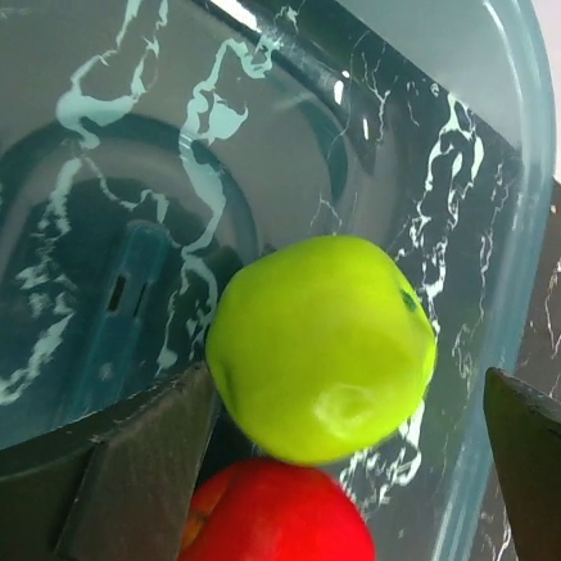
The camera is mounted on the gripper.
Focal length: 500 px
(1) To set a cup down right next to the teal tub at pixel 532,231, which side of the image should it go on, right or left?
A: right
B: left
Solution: A
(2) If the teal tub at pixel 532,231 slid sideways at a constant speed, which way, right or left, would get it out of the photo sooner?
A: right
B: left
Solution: A
